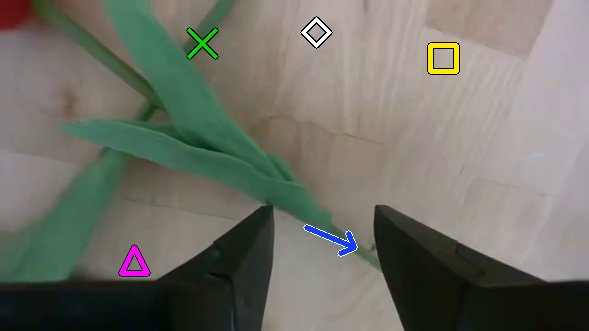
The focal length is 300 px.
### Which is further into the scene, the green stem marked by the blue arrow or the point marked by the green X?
the green stem marked by the blue arrow

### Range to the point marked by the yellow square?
0.116 m

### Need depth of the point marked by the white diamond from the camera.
0.107 m

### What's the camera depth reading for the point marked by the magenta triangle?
0.121 m

